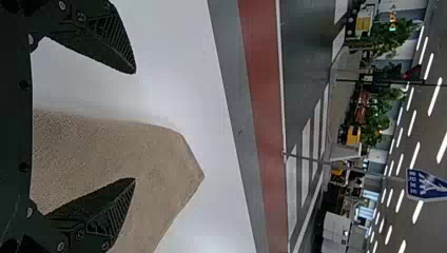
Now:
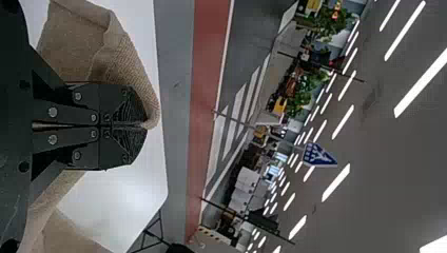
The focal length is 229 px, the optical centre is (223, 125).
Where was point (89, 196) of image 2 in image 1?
out of view
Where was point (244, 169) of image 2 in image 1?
[329, 214]
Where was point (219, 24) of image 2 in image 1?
[271, 65]
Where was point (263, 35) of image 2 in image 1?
[316, 67]
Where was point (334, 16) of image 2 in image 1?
[392, 28]
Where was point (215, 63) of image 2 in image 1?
[274, 104]
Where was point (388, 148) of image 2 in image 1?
out of view
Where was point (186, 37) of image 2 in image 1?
[241, 83]
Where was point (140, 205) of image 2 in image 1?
out of view
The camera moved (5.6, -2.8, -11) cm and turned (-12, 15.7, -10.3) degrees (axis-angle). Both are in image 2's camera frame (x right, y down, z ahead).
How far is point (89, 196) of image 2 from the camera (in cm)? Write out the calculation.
In image 1: out of view, so can't triangulate
Depth ≈ 50.2 cm
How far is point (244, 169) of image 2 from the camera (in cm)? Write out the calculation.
In image 1: (329, 214)
Lens distortion: small
Corrected for the turn = (329, 214) rotated by (12, -15.7, 10.3) degrees = (245, 168)
Shift in x = 245 - 244 = 1 px, too small to triangulate
Depth ≈ 876.6 cm
